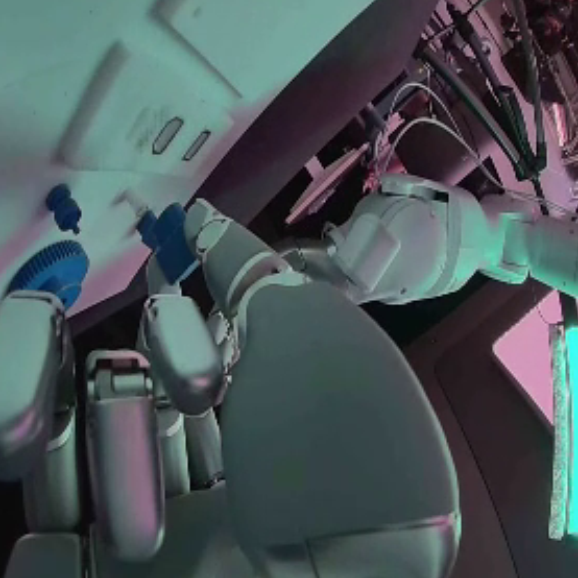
- Find the distance between the spot at (90, 59) and the camera. Tell me briefly.
- Roughly 74 mm from the viewpoint.
- Find the distance between the spot at (478, 336) and the camera. Tell me briefly.
- Roughly 2131 mm from the viewpoint.
- Find the distance between the spot at (468, 359) and the camera. Tell me briefly.
- Roughly 2038 mm from the viewpoint.
